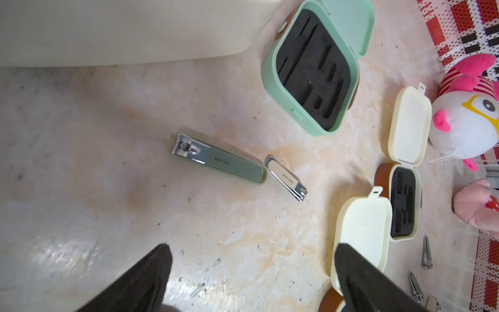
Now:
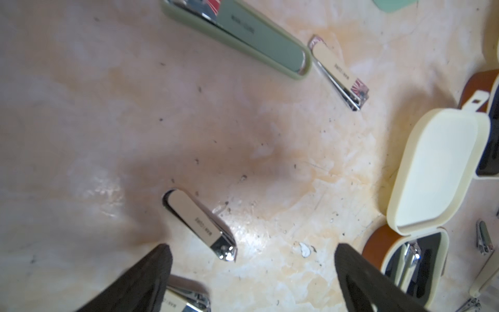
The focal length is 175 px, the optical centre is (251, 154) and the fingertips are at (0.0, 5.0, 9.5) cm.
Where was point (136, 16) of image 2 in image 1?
[151, 158]
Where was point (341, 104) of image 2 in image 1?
[290, 196]
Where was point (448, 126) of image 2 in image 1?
[363, 208]
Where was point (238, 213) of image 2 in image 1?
[212, 292]
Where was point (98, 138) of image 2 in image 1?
[109, 244]
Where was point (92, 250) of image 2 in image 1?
out of view
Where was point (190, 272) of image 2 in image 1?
out of view
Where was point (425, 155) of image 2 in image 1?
[351, 230]
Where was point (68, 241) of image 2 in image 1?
out of view
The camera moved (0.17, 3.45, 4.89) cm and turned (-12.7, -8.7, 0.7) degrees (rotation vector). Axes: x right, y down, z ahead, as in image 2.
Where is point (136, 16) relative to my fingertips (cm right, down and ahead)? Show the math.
Same point in image 1: (151, 158)
Lens distortion: small, but non-square pixels can throw off triangulation
Depth by eye ≈ 8.0 cm
Right of the camera ≈ -5.3 cm
Down from the camera ≈ -5.9 cm
From the fingertips = (right, down, depth) - fingertips = (-5.3, -5.9, 8.0) - (0.0, 5.0, 9.5) = (-5.3, -10.9, -1.5) cm
Is that point where the fingertips would close? no
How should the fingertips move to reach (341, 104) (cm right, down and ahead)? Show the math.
Same point in image 1: (290, 196)
Lens distortion: small, but non-square pixels can throw off triangulation
Depth by eye ≈ 12.9 cm
Right of the camera ≈ 6.6 cm
Down from the camera ≈ -3.4 cm
From the fingertips = (right, down, depth) - fingertips = (6.6, -3.4, 12.9) - (0.0, 5.0, 9.5) = (6.6, -8.4, 3.4) cm
Is that point where the fingertips would close? no
